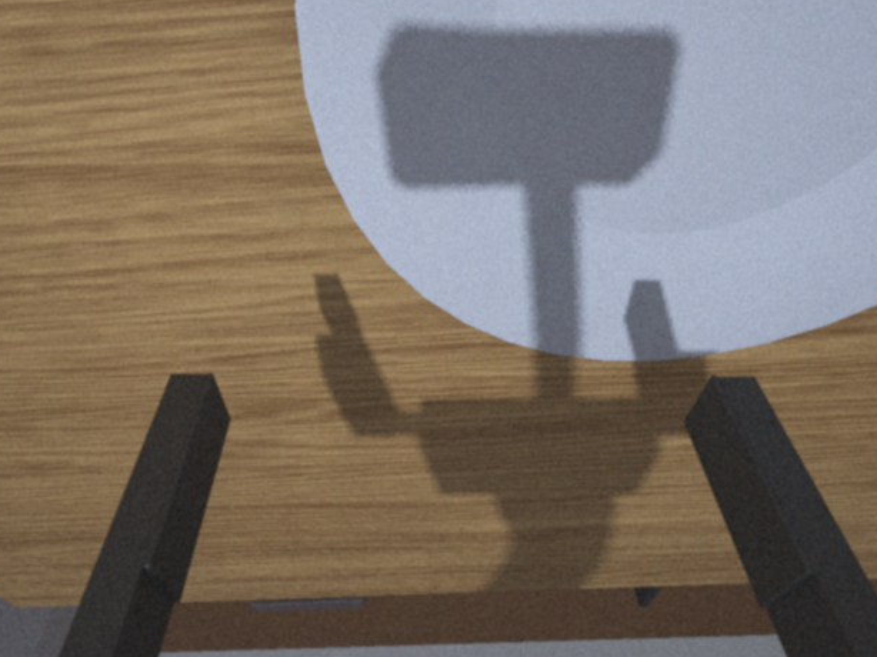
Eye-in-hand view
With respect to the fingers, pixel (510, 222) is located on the right.
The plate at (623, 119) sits 101mm from the gripper's fingertips.
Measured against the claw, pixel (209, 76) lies left.
